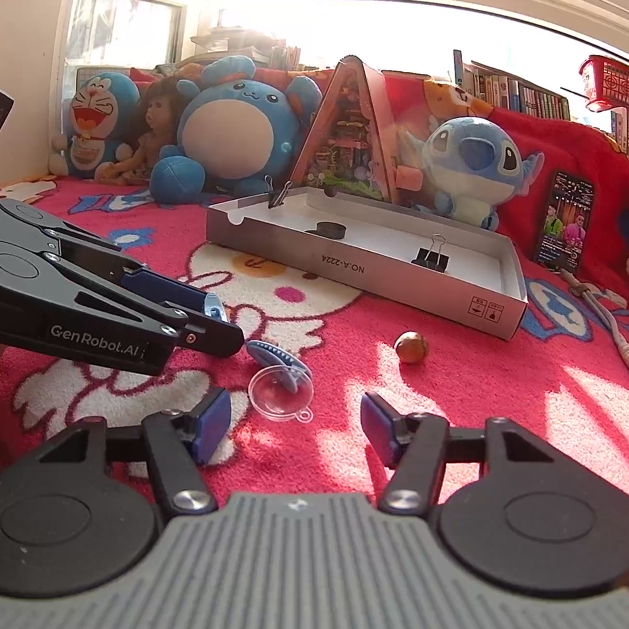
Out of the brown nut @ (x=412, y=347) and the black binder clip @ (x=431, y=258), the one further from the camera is the black binder clip.
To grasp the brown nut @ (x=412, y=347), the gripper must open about 2.0 cm.
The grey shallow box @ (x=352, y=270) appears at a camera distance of 29.2 cm.
